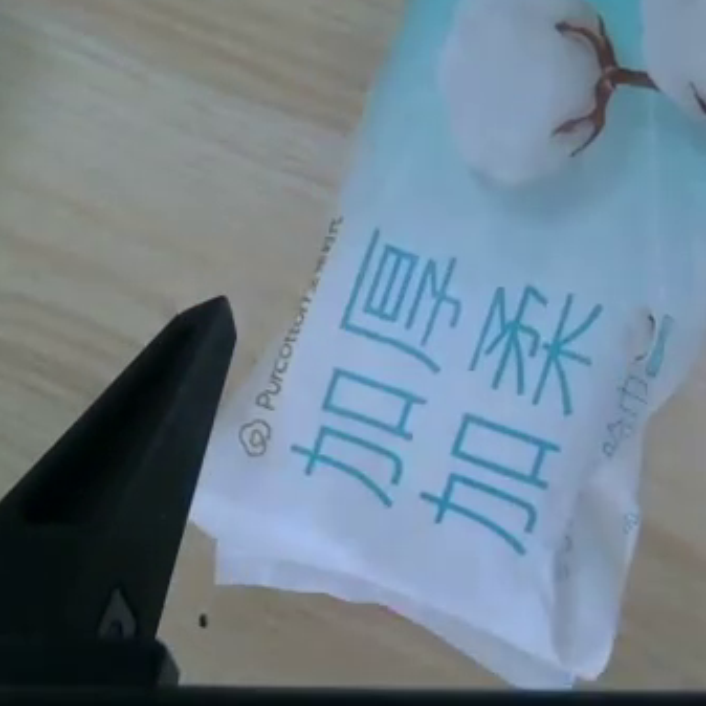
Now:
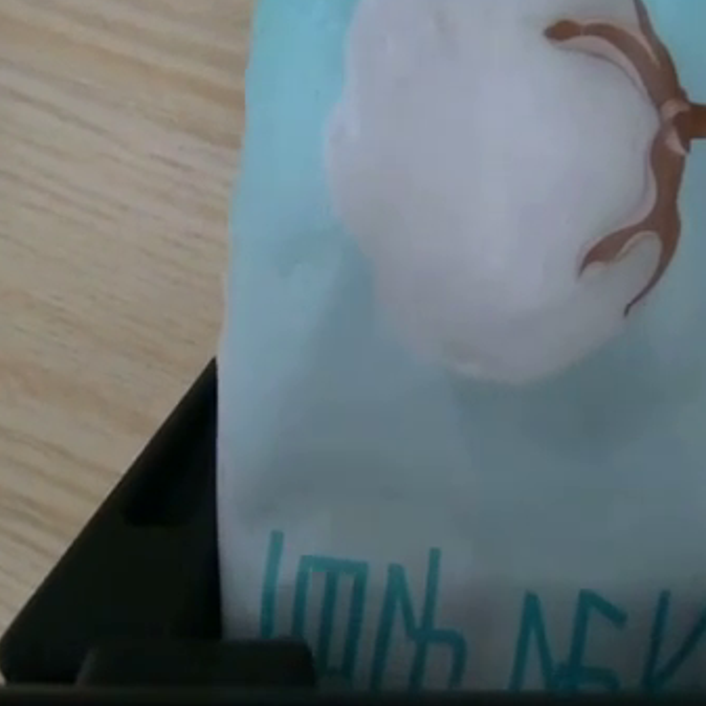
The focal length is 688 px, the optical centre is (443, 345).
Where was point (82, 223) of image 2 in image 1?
[117, 143]
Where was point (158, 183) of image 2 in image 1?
[182, 119]
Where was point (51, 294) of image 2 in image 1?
[84, 195]
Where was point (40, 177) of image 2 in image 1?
[86, 107]
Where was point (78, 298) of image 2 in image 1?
[107, 199]
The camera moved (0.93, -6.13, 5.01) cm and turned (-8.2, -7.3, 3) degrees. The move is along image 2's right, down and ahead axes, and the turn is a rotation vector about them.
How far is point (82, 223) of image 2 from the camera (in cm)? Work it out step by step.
Match in image 1: (117, 143)
Lens distortion: small
With the camera's turn undone = (117, 143) rotated by (8.2, 7.3, -3) degrees = (193, 60)
Parallax in y = 60 - 223 = -163 px
Pixels from centre = 60 - 345 = -285 px
Depth = (focal length * move down - pixels from centre * move ahead) / parallax = (688 * (-6.13) - (-285) * 5.01) / (-163) = (-4217.44 - (-1427.85)) / (-163) = -2789.59 / (-163) = 17.1 cm
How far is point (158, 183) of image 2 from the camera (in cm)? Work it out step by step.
Match in image 1: (182, 119)
Lens distortion: small
With the camera's turn undone = (182, 119) rotated by (8.2, 7.3, -3) degrees = (252, 28)
Parallax in y = 28 - 183 = -155 px
Pixels from centre = 28 - 345 = -317 px
Depth = (focal length * move down - pixels from centre * move ahead) / parallax = (688 * (-6.13) - (-317) * 5.01) / (-155) = (-4217.44 - (-1588.17)) / (-155) = -2629.27 / (-155) = 17.0 cm
